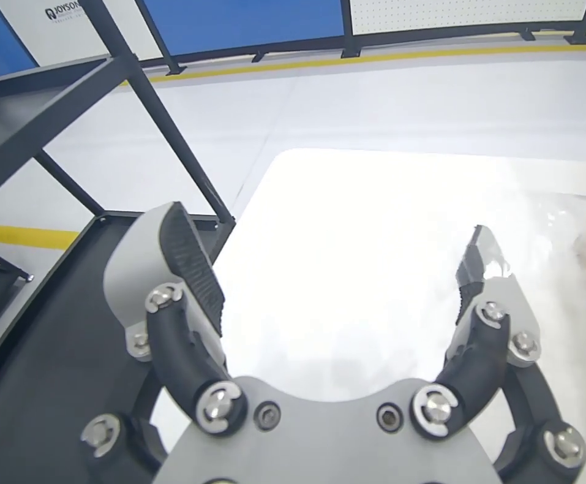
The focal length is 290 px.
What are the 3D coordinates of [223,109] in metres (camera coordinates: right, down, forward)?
(-0.431, -0.813, 1.764)

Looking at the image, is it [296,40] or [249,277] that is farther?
[296,40]

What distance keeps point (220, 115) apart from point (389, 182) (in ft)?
5.423

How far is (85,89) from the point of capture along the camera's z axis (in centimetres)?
33.4

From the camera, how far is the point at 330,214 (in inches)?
12.67

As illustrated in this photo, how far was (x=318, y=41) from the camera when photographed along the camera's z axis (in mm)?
1884

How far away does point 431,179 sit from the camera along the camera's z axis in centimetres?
31.3

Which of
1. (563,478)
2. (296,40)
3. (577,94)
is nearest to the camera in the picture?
(563,478)

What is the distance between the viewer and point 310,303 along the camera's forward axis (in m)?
0.269

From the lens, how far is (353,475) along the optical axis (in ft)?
0.174

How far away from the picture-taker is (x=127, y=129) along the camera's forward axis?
1.839m

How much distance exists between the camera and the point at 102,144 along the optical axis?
5.878ft

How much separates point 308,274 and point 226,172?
120.8 cm

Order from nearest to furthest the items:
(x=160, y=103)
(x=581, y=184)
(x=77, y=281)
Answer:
1. (x=581, y=184)
2. (x=160, y=103)
3. (x=77, y=281)

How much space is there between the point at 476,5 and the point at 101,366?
7.741 feet

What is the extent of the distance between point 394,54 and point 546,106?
3.264 ft

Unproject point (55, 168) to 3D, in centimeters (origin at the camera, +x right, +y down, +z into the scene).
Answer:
(-49.2, -15.1, 62.4)

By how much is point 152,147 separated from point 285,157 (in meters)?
1.515

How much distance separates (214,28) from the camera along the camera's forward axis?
196.9 centimetres

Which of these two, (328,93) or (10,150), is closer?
(10,150)

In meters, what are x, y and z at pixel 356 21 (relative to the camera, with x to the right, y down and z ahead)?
(0.409, -1.458, 1.741)

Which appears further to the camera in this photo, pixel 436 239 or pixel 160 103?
pixel 160 103

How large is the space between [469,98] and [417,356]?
1.613 meters
